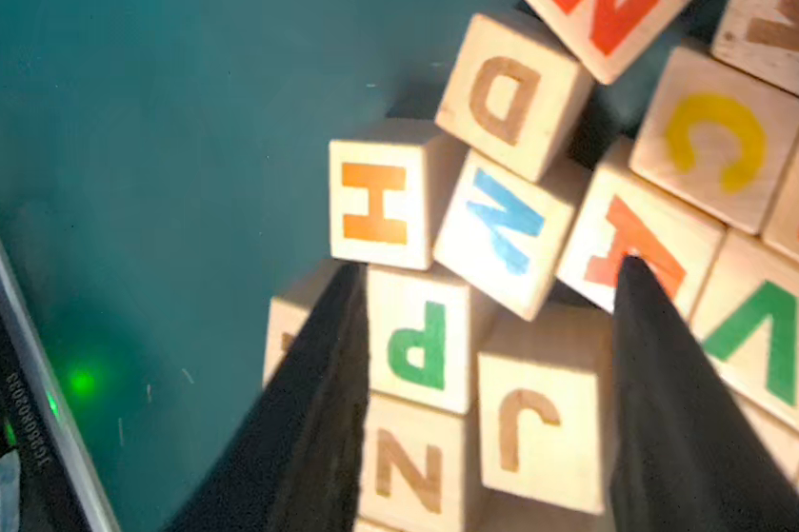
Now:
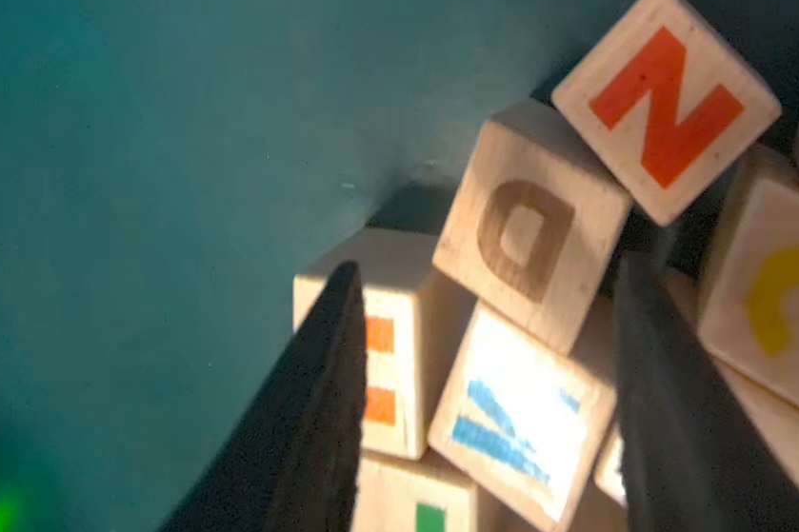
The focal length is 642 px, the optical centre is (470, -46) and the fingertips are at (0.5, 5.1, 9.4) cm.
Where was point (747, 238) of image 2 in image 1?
[665, 89]
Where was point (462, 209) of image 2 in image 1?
[457, 82]
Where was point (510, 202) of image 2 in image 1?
[493, 73]
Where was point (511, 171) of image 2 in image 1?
[494, 51]
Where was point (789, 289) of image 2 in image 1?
[694, 124]
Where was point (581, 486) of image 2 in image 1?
[546, 279]
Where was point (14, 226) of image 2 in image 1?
[96, 133]
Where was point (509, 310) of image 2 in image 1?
[493, 153]
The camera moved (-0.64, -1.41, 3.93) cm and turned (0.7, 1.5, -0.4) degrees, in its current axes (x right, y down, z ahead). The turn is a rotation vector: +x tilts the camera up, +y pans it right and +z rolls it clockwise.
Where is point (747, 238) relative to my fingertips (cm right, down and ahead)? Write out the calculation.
Match in image 1: (665, 89)
Lens distortion: small
With the camera's turn undone = (665, 89) rotated by (-0.7, -1.5, 0.4) degrees = (646, 97)
Shift in y = 97 - 238 = -141 px
Pixels from centre = 97 - (-46) = 143 px
Depth = (focal length × move down - pixels from centre × move ahead) / shift = (642 × (-1.41) - 143 × 3.93) / (-141) = (-905.22 - 561.99) / (-141) = -1467.21 / (-141) = 10.4 cm
Right of the camera ≈ 4.5 cm
Down from the camera ≈ 4.3 cm
Offset = (right, down, depth) - fingertips = (4.5, 4.3, 10.4) - (0.5, 5.1, 9.4) = (4.0, -0.8, 1.0) cm
Between the fingers? maybe
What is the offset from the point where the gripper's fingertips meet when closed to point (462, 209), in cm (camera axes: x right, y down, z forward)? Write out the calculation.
Match in image 1: (457, 82)
Lens distortion: small
With the camera's turn undone = (457, 82) rotated by (-0.7, -1.5, 0.4) degrees = (439, 90)
Shift in y = 90 - 209 = -119 px
Pixels from centre = 90 - (-46) = 136 px
Depth = (focal length × move down - pixels from centre × move ahead) / shift = (642 × (-1.41) - 136 × 3.93) / (-119) = (-905.22 - 534.48) / (-119) = -1439.7 / (-119) = 12.1 cm
Right of the camera ≈ -0.2 cm
Down from the camera ≈ 4.5 cm
Offset = (right, down, depth) - fingertips = (-0.2, 4.5, 12.1) - (0.5, 5.1, 9.4) = (-0.7, -0.6, 2.7) cm
Between the fingers? no
